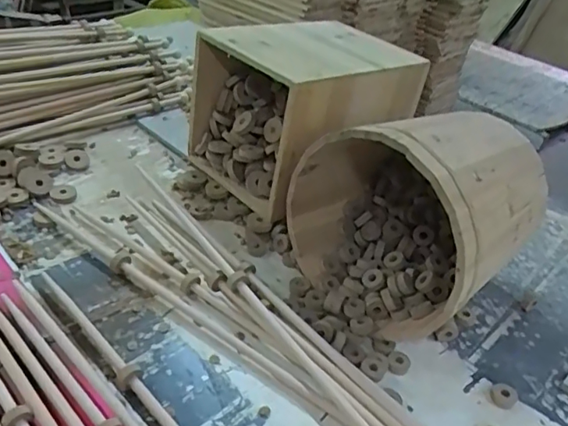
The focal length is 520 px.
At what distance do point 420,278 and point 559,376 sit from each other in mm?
182

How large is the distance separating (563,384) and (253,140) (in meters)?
0.483

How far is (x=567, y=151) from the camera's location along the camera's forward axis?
224.7 centimetres

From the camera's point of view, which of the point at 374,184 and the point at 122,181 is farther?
the point at 122,181

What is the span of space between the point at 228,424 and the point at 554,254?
533mm

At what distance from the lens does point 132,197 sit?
75.0 centimetres

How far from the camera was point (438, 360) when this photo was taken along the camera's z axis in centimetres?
57.6

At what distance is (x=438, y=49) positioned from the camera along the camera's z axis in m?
1.615

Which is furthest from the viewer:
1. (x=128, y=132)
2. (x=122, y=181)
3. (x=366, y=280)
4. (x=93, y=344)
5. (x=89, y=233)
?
(x=128, y=132)

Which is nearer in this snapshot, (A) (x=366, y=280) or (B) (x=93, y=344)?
(B) (x=93, y=344)

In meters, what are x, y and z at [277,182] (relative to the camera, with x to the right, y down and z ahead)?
(-0.008, -0.039, 0.661)

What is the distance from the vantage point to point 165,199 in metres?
0.760

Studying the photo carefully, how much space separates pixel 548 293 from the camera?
680 mm

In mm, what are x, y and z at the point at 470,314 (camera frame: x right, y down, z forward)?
(226, 123, 633)

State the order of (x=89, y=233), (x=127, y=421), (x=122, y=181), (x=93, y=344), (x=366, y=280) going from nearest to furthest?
1. (x=127, y=421)
2. (x=93, y=344)
3. (x=366, y=280)
4. (x=89, y=233)
5. (x=122, y=181)

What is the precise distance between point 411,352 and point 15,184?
1.869ft

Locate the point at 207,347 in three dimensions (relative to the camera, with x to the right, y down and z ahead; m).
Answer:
(-0.081, 0.144, 0.557)

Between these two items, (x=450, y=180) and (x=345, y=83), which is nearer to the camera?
(x=450, y=180)

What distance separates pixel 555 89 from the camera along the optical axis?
236.5 centimetres

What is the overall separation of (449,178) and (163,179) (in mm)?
472

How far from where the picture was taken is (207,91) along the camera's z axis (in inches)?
28.18

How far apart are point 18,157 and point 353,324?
1.793 feet

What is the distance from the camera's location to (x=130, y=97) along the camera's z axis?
92.6 centimetres
